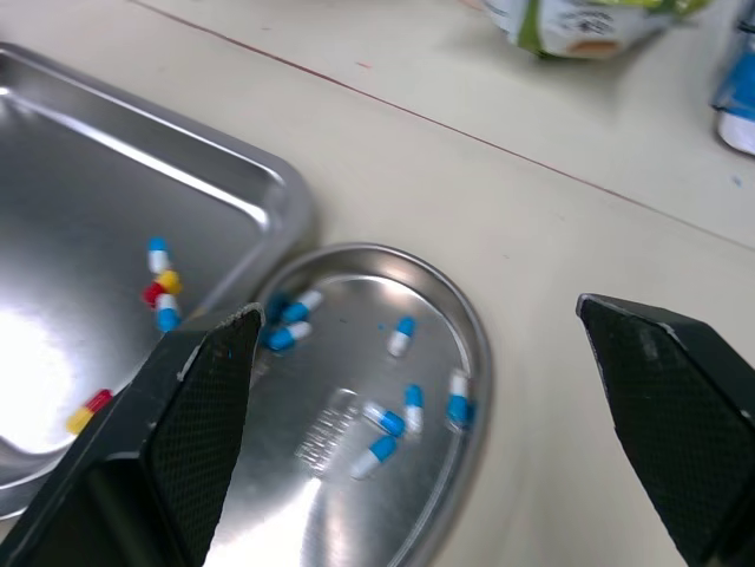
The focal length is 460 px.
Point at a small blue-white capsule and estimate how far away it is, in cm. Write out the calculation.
Pixel: (399, 339)
Edge pixels: (392, 355), (410, 318)
Apparent span = sqrt((410 - 392)^2 + (355 - 318)^2) = 41 px
Real span: about 1.9 cm
Distance = focal length * real span / apparent span = 460 * 1.9 / 41 = 21.3 cm
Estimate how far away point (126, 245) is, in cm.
25.1
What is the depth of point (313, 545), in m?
0.17
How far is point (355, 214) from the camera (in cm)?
26.1
